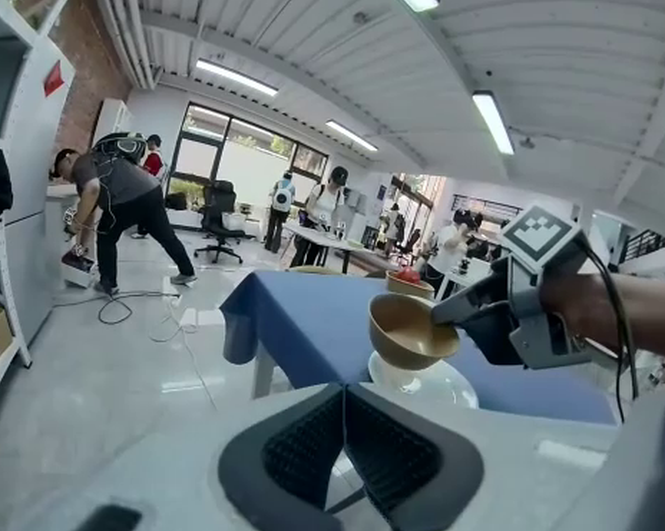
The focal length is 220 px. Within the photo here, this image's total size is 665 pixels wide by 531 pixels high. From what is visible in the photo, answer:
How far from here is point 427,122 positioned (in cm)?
295.5

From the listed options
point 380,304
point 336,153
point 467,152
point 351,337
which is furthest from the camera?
point 336,153

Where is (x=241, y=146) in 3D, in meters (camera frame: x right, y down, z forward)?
(-1.987, -2.604, 4.268)

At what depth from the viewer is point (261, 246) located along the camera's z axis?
4263 mm

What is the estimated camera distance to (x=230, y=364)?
3.836 feet

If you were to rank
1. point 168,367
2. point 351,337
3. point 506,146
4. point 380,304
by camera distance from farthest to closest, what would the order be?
1. point 506,146
2. point 168,367
3. point 351,337
4. point 380,304

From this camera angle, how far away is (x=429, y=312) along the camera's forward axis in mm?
261

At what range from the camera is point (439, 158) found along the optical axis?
4.089 metres

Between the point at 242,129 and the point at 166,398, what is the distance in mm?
5028

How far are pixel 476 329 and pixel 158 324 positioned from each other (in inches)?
69.88

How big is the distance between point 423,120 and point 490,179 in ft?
6.343

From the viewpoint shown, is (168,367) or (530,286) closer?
(530,286)

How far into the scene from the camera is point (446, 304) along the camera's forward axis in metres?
0.238

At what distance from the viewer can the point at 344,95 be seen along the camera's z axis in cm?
294.6

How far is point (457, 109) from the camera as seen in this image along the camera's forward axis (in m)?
2.310

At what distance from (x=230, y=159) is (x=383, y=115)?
10.532 ft

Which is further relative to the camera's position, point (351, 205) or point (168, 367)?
point (351, 205)

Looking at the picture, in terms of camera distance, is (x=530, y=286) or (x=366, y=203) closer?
(x=530, y=286)

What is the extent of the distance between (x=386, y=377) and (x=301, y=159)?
18.580 ft

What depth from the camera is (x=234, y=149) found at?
4208 mm

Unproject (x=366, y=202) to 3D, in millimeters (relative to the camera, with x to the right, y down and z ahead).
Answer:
(926, -1766, 5879)

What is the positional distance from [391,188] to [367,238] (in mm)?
1561

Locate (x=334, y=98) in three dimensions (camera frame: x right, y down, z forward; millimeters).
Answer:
(8, -2604, 2917)
